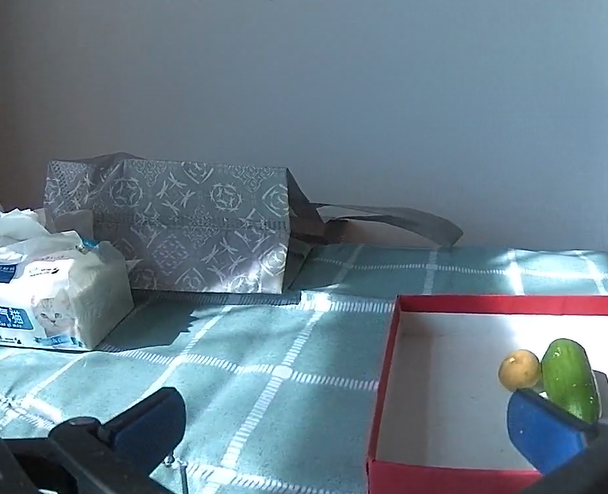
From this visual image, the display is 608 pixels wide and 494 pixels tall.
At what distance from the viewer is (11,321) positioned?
1.261 feet

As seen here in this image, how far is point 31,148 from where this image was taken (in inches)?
35.11

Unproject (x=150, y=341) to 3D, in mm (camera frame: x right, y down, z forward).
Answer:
(-132, 79, 401)

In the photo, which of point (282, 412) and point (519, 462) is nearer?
point (519, 462)

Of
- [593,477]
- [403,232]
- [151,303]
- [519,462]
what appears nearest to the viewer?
[593,477]

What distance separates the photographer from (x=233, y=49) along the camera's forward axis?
0.72m

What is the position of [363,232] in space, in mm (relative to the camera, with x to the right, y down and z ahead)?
(78, -19, 644)

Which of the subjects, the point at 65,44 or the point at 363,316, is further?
the point at 65,44

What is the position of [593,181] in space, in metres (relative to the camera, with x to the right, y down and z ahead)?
(0.417, -0.100, 0.617)

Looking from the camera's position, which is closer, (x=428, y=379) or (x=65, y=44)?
(x=428, y=379)

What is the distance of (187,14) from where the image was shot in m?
0.72

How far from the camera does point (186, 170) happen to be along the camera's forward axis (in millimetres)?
454

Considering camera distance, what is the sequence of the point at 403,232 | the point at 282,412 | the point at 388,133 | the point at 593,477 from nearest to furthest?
1. the point at 593,477
2. the point at 282,412
3. the point at 403,232
4. the point at 388,133

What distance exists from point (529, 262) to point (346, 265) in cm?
20.0

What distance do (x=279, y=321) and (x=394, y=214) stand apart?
0.19 m

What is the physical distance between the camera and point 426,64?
643 millimetres

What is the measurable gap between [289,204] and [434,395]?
0.23m

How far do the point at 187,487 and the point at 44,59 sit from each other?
2.918 ft

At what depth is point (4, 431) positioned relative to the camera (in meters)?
0.28

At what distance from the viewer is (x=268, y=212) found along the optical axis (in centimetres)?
45.4

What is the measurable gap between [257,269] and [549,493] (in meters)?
0.40

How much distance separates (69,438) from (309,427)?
0.717ft

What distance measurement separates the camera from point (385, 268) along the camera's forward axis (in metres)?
0.51
